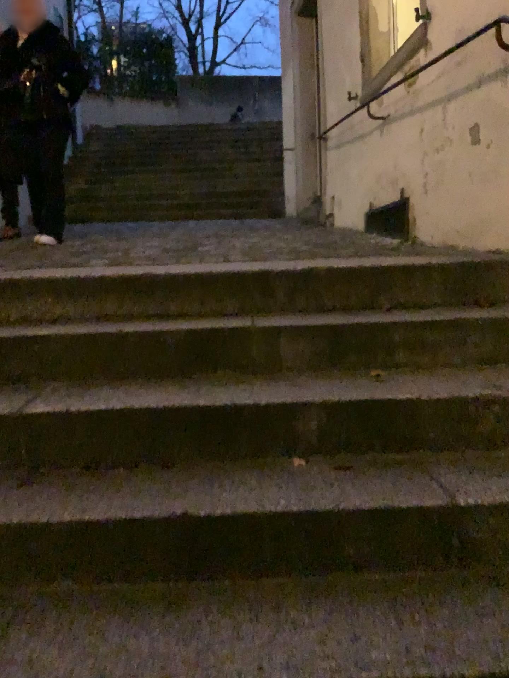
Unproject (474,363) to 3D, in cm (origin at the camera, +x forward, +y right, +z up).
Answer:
(175, 68, -10)

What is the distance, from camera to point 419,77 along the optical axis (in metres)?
3.00

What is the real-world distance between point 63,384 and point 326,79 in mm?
3887

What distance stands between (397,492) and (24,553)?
33.3 inches

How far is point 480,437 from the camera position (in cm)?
152

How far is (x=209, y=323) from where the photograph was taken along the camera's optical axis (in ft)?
6.04

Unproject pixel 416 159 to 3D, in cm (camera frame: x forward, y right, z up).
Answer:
(307, 88, 93)

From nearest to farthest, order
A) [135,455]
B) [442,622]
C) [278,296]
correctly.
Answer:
1. [442,622]
2. [135,455]
3. [278,296]

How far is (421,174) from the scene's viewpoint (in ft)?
9.87

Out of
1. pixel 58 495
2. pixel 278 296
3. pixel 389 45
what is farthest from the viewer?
pixel 389 45

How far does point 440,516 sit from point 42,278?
5.34 ft

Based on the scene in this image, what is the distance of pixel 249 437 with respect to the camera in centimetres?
152

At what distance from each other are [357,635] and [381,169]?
309 centimetres

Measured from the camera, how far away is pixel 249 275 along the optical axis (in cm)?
211

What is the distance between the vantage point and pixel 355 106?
4.17m

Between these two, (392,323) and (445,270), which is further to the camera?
(445,270)

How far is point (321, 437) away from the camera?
1.52 m

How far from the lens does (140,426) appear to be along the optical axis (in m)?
1.52

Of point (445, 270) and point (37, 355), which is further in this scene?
point (445, 270)

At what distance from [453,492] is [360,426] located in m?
0.31

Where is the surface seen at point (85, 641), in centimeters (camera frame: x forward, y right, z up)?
(105, -31, -57)

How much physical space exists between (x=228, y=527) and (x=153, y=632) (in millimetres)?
259

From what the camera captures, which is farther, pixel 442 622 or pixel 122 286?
pixel 122 286
